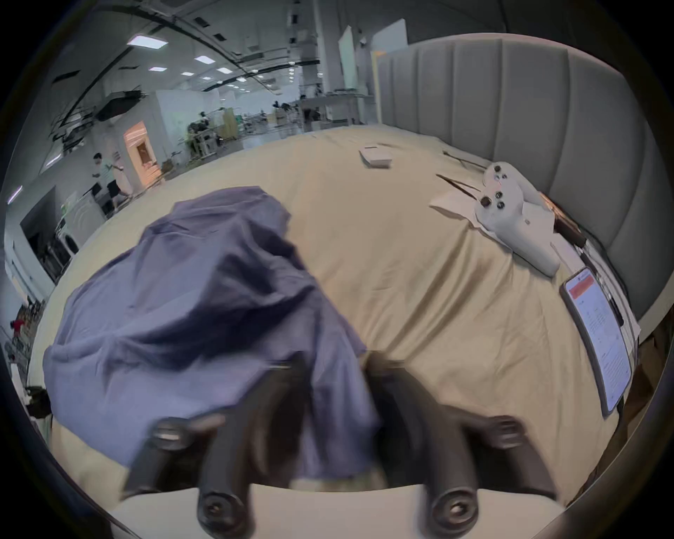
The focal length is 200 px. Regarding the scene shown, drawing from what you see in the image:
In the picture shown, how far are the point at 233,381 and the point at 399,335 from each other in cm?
10.8

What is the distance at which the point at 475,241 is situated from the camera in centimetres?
17.1

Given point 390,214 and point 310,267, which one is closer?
point 310,267

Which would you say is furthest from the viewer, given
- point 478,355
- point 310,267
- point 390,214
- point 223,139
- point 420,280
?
point 223,139

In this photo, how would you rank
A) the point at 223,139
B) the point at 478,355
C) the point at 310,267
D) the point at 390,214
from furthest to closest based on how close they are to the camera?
1. the point at 223,139
2. the point at 390,214
3. the point at 310,267
4. the point at 478,355

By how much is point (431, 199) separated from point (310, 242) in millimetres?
166

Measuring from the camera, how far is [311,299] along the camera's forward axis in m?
0.133

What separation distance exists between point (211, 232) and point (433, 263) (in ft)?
0.818

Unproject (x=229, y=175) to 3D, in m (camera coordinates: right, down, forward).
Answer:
(-0.266, -0.231, 0.408)

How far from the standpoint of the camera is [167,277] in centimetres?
16.1

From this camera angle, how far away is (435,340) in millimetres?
113

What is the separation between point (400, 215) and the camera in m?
0.208

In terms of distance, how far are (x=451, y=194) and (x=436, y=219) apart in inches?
3.10

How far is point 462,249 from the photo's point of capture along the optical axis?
164 mm

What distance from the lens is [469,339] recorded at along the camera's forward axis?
0.109m

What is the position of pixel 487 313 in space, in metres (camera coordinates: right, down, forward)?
(0.112, 0.033, 0.119)

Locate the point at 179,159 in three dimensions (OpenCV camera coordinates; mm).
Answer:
(-4834, -3369, 4194)

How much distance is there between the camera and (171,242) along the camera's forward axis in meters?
0.201

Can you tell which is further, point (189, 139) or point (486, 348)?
point (189, 139)

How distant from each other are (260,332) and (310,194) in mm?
202

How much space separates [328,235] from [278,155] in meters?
0.409

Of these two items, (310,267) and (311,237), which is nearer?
(310,267)

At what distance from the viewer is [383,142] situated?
0.448 m
